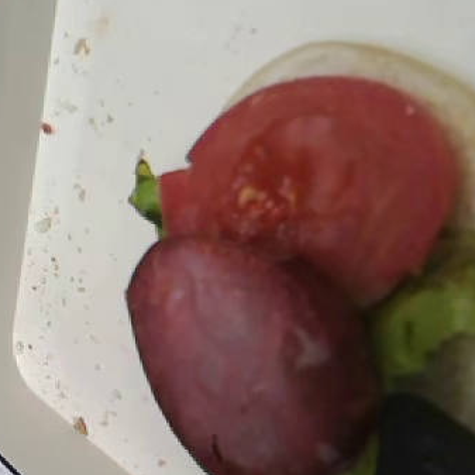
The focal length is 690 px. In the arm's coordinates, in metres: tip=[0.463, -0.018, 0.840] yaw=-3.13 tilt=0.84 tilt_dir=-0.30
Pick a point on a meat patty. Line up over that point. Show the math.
Meat patty: at (253, 369)
Where the gripper would land: (229, 410)
Gap right in the picture ≈ 0.006 m
Gap up in the picture ≈ 0.010 m
Picture right, in the arm's axes = (cos(yaw), sin(yaw)) = (cos(-3.13), sin(-3.13)) = (-1.000, -0.012)
Picture up, in the arm's axes = (-sin(yaw), cos(yaw)) = (0.012, -1.000)
Move = gap right × picture right + gap up × picture up = 0.006 × (-1.000, -0.012) + 0.010 × (0.012, -1.000) = (-0.006, -0.010) m
New position = tip + move = (0.463, -0.018) + (-0.006, -0.010) = (0.457, -0.028) m
Length of the move = √((-0.006)² + (-0.010)²) = 0.012 m
Lined up before moving (within 0.02 m)? 0.012 < 0.02, so yes
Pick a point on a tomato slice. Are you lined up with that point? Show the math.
Tomato slice: at (323, 176)
Where the gripper would land: (229, 410)
Gap right in the picture ≈ 0.012 m
Gap up in the picture ≈ 0.046 m
Picture right, in the arm's axes = (cos(yaw), sin(yaw)) = (cos(-3.13), sin(-3.13)) = (-1.000, -0.012)
Picture up, in the arm's axes = (-sin(yaw), cos(yaw)) = (0.012, -1.000)
Move = gap right × picture right + gap up × picture up = 0.012 × (-1.000, -0.012) + 0.046 × (0.012, -1.000) = (-0.011, -0.046) m
New position = tip + move = (0.463, -0.018) + (-0.011, -0.046) = (0.452, -0.064) m
Length of the move = √((-0.011)² + (-0.046)²) = 0.047 m
Lined up (within 0.02 m)? 0.047 ≥ 0.02, so no
